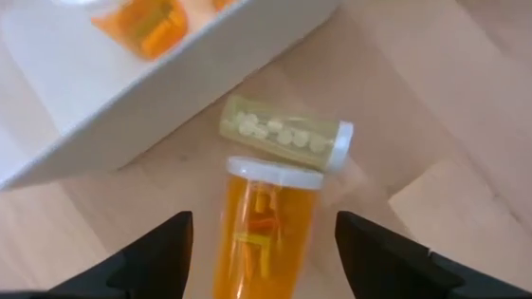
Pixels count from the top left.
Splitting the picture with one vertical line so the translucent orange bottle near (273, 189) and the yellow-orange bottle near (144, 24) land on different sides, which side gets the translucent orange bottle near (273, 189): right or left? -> right
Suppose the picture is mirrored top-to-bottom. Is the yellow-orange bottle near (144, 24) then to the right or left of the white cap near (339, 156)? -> left
